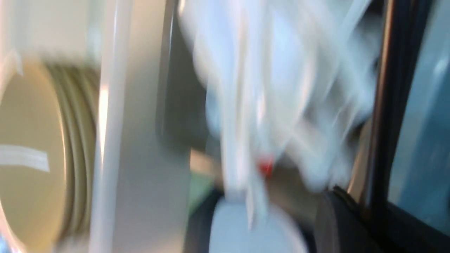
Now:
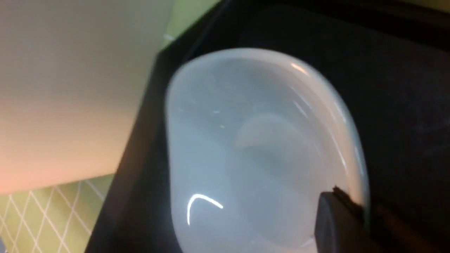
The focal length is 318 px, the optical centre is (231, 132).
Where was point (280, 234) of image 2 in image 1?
out of view
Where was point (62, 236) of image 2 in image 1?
out of view
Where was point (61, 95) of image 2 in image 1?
[145, 240]
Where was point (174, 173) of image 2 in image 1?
out of view
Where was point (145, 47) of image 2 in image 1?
[180, 195]
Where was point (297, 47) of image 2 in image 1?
hidden
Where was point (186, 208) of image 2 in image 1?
out of view
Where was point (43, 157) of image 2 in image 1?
out of view
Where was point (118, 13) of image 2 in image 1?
[164, 188]
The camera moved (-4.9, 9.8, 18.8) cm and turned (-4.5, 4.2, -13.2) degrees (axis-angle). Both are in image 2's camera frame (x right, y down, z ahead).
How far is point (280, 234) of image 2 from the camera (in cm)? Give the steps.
Same point in image 1: out of view, so can't triangulate
Estimated depth ≈ 17.0 cm
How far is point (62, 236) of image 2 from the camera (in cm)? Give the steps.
Same point in image 1: out of view, so can't triangulate
Estimated depth ≈ 35.1 cm
